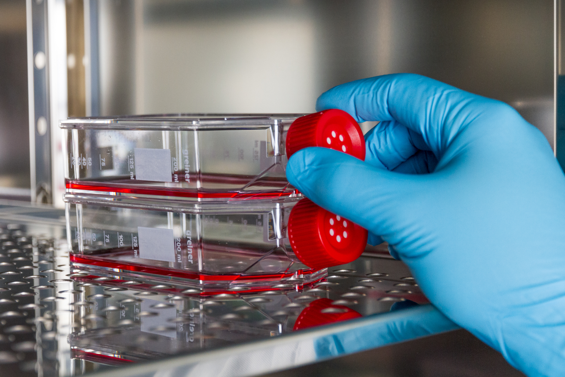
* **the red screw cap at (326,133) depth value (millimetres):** 385
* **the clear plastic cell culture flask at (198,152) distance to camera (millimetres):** 413
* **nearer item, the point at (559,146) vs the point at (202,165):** point at (202,165)
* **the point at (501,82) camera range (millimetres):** 510
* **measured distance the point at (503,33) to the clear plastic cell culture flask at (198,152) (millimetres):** 205
